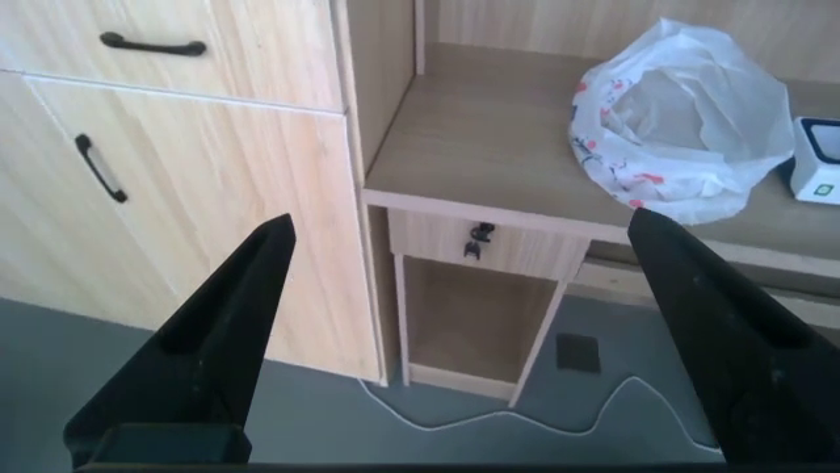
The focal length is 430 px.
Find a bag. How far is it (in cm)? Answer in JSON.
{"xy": [683, 118], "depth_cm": 68.3}
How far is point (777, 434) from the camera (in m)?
0.075
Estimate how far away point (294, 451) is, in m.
0.999
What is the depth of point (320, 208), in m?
0.634
